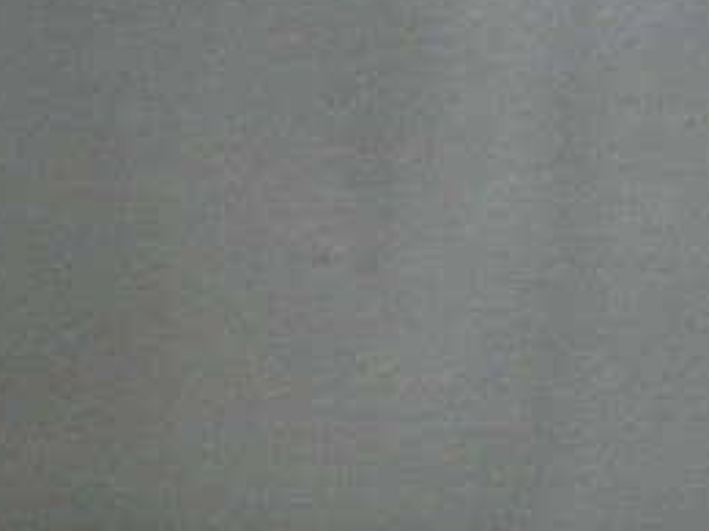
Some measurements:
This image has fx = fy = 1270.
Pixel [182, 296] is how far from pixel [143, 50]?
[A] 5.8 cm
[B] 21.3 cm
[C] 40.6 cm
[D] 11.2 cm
A
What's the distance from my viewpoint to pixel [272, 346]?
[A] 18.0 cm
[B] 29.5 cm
B
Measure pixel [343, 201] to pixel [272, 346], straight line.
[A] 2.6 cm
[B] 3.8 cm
B
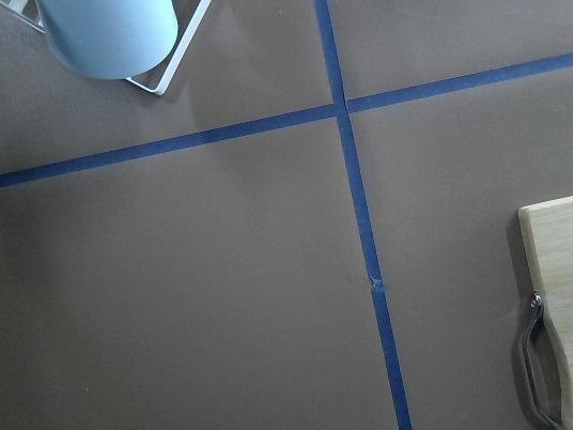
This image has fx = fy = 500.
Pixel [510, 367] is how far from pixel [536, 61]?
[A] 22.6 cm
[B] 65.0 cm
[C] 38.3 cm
A
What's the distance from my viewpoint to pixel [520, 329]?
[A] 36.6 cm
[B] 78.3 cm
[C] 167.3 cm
A
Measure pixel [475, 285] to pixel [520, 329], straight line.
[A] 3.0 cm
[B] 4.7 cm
B
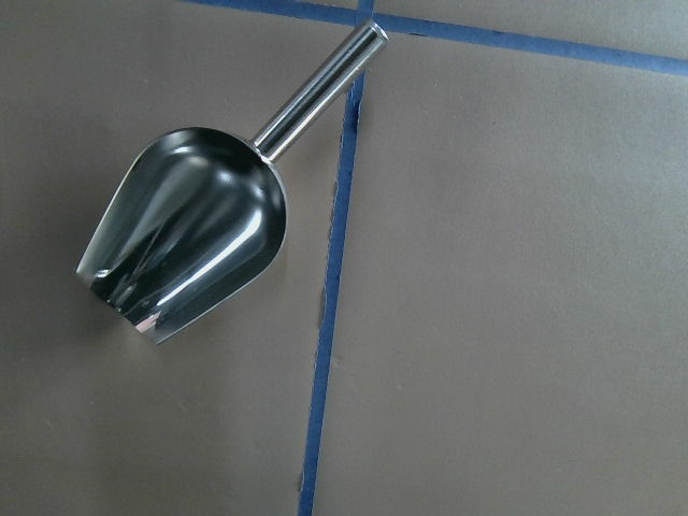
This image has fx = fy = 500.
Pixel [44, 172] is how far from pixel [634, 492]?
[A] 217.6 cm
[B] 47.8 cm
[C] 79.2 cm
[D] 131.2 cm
B
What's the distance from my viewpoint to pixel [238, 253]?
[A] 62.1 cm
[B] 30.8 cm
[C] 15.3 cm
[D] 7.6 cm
B
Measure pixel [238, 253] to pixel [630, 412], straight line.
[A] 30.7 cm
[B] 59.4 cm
A
